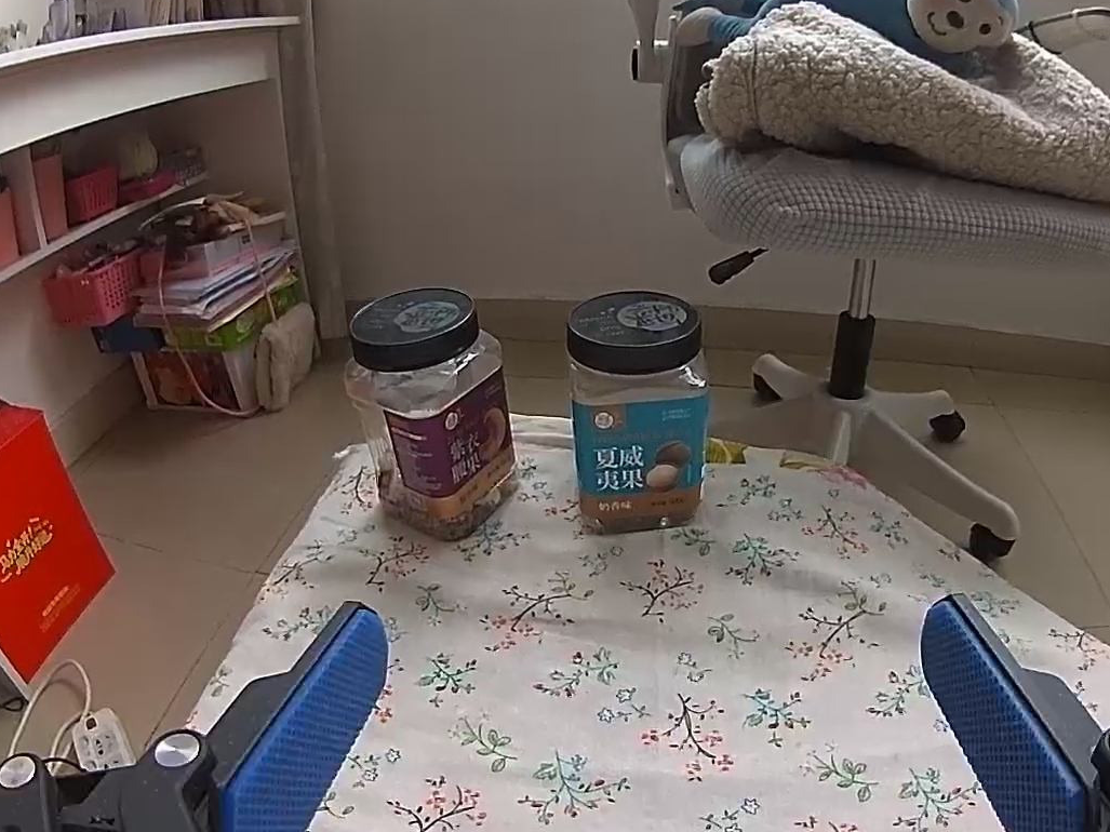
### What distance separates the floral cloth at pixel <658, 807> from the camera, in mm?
It's about 309 millimeters away.

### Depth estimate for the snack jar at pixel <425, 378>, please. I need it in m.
I'd estimate 0.422 meters.

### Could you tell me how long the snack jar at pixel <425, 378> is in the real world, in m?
Best guess, 0.187 meters.

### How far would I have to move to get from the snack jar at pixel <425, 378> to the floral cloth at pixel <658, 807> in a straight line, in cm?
Around 29.9 centimeters.

